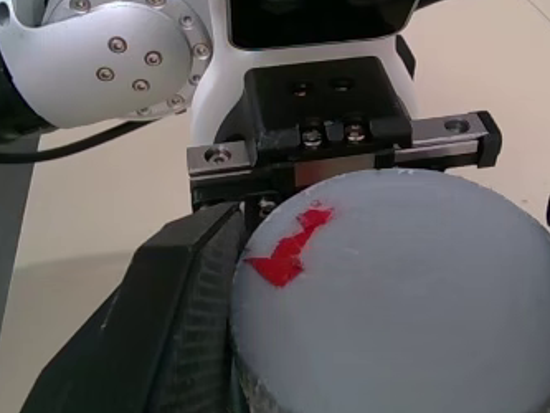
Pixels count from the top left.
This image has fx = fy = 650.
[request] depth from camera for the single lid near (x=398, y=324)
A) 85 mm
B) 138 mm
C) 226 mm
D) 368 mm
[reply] A) 85 mm
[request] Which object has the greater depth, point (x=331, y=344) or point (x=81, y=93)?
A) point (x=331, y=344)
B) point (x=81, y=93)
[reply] B) point (x=81, y=93)
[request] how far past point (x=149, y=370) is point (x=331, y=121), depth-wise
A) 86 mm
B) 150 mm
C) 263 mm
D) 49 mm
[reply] A) 86 mm
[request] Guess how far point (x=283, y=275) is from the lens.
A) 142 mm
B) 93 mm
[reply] B) 93 mm
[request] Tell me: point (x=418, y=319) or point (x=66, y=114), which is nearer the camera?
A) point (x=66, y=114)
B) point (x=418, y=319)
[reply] B) point (x=418, y=319)
